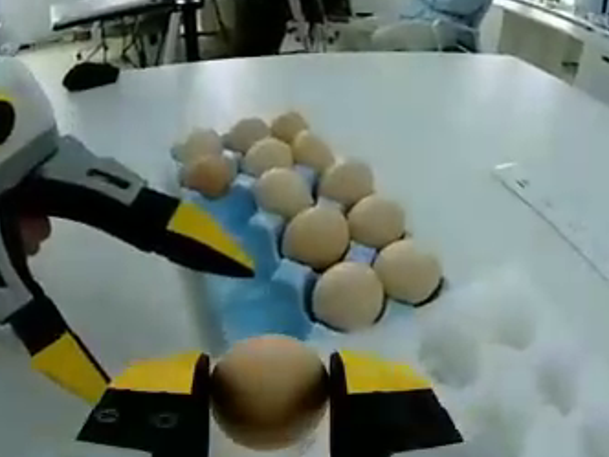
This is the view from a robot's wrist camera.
camera distance: pixel [48, 303] less than pixel [437, 54]?
(A) No
(B) Yes
B
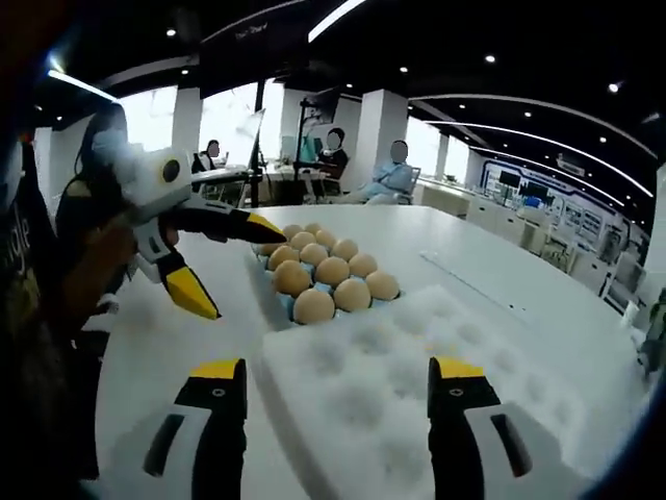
camera distance: pixel [367, 149] less than pixel [153, 238]?
(A) Yes
(B) No
B
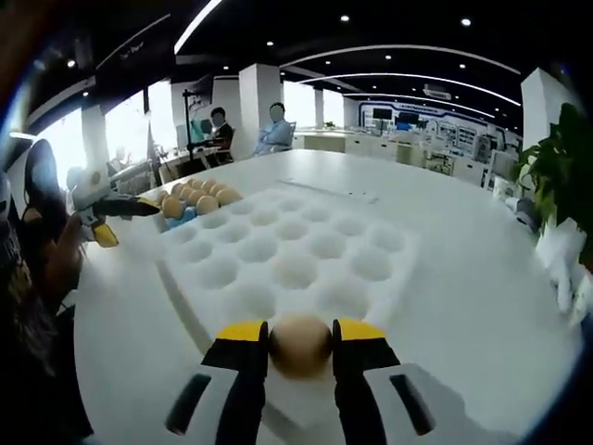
camera distance: pixel [452, 316] less than pixel [251, 101]?
(A) Yes
(B) No
A
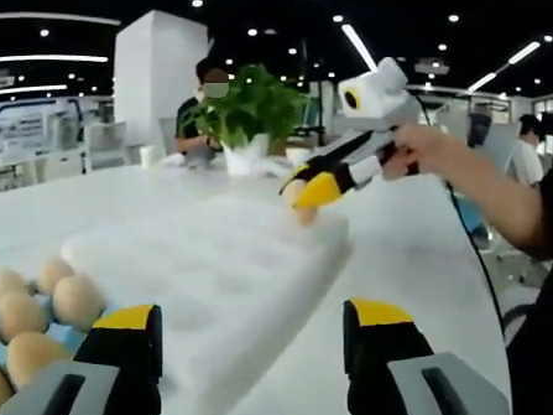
camera distance: pixel [38, 250] less than pixel [118, 43]?
(A) Yes
(B) No
A
